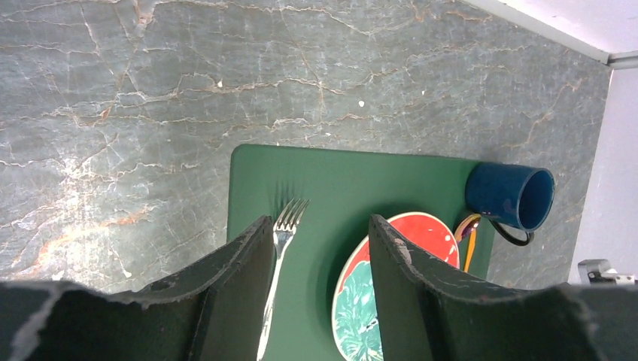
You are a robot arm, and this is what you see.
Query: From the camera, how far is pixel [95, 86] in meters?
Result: 0.248m
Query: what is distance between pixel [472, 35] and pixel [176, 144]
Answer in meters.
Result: 0.407m
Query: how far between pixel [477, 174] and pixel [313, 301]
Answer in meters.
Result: 0.301m
